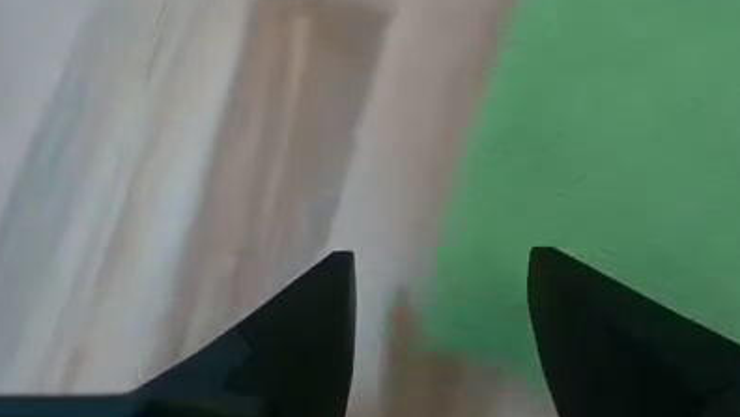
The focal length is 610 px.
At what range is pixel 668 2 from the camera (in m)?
0.13

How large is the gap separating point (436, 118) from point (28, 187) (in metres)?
0.10

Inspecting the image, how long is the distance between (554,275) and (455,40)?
6.8 centimetres

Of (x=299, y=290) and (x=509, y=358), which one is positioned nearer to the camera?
(x=299, y=290)

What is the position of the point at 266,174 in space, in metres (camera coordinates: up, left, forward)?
(0.008, 0.024, 0.140)

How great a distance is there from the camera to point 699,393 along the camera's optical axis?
0.06 metres

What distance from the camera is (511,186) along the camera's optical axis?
0.417 feet

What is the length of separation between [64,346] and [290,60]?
0.08m

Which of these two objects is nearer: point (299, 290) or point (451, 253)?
point (299, 290)

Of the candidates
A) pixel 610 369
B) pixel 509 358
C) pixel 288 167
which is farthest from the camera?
pixel 288 167

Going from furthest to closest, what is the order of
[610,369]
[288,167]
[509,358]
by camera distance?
[288,167] > [509,358] > [610,369]

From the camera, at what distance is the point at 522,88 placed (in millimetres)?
132

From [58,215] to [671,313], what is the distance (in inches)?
5.37

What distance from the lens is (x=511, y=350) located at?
0.389 ft

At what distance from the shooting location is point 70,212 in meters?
0.15

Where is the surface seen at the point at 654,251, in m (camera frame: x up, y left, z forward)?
(-0.008, -0.055, 0.117)

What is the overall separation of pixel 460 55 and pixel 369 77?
22mm

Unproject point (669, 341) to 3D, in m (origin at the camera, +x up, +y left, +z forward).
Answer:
(-0.015, -0.034, 0.069)

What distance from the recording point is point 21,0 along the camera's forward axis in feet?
0.56

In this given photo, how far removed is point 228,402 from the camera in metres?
0.06

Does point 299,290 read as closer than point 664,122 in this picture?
Yes

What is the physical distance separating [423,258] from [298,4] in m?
0.07

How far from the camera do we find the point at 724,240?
0.12 meters
